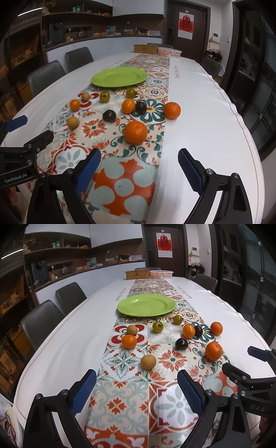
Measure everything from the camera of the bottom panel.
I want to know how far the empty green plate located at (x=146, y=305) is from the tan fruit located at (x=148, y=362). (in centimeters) The distance is about 27.7 centimeters.
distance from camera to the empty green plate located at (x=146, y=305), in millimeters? The camera is 393 millimeters from the empty green plate located at (x=146, y=305).
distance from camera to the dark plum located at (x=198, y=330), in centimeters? It's about 22.9 centimeters away.
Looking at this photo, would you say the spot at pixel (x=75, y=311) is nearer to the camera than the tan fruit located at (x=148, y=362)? no
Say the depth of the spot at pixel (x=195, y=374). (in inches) It's about 6.5 inches away.
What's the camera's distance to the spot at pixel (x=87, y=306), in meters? It's roughly 0.500 meters from the lens.
